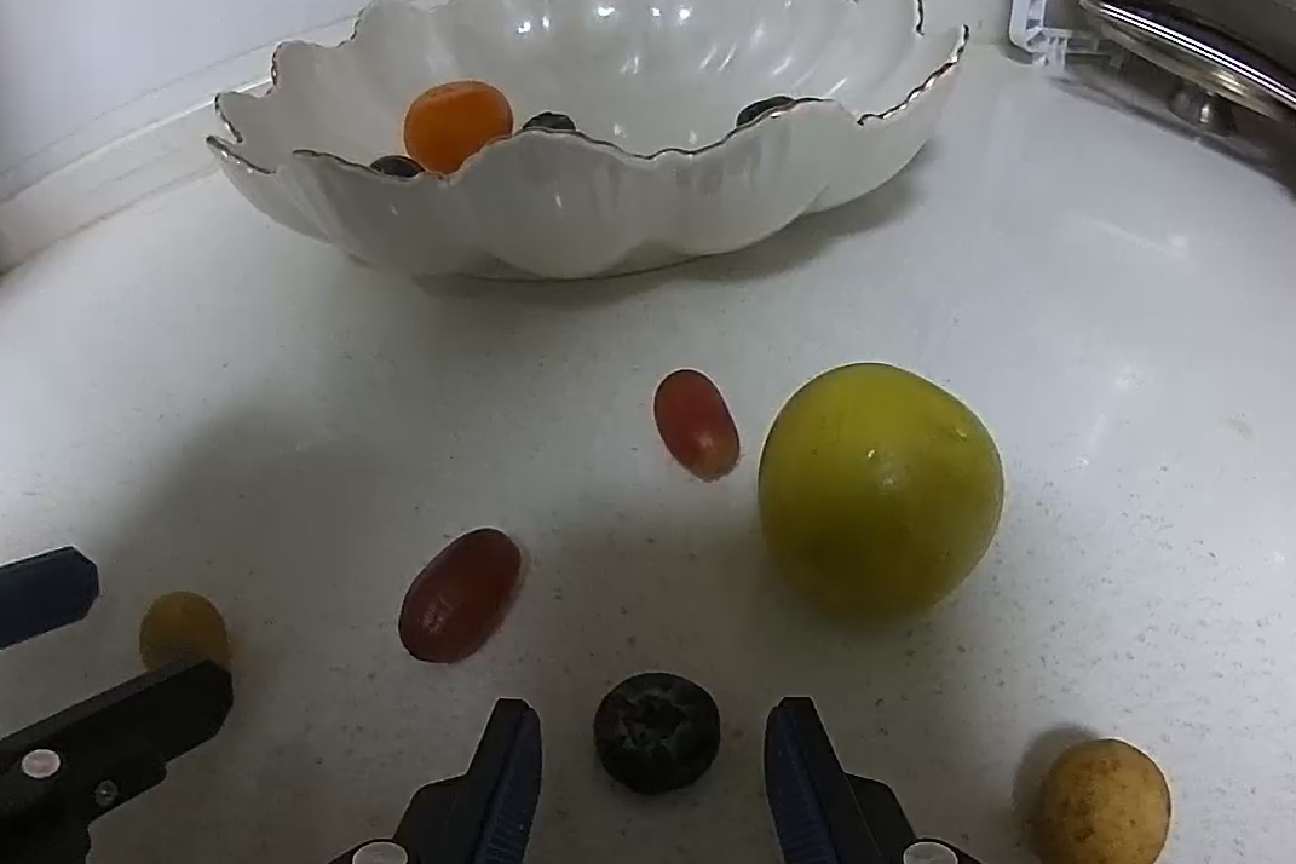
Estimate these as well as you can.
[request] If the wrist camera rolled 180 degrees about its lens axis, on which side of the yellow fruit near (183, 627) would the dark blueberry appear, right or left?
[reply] Left.
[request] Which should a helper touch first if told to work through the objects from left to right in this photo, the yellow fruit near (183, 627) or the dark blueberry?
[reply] The yellow fruit.
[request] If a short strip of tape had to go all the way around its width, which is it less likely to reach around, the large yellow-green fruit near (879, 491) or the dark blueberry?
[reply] The large yellow-green fruit.
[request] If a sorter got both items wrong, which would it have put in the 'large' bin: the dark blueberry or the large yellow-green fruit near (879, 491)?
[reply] The dark blueberry.
